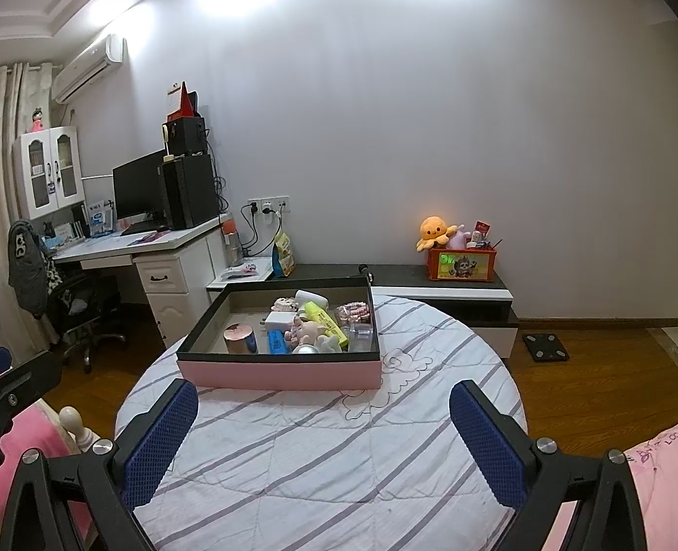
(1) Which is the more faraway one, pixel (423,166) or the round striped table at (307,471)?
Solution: Pixel (423,166).
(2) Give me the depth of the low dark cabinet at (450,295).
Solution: About 124.8 centimeters.
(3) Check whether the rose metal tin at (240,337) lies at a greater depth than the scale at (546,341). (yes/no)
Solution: No.
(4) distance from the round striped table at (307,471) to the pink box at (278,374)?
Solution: About 13.6 centimeters.
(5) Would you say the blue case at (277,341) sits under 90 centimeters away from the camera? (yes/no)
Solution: Yes.
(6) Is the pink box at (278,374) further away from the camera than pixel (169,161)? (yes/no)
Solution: No.
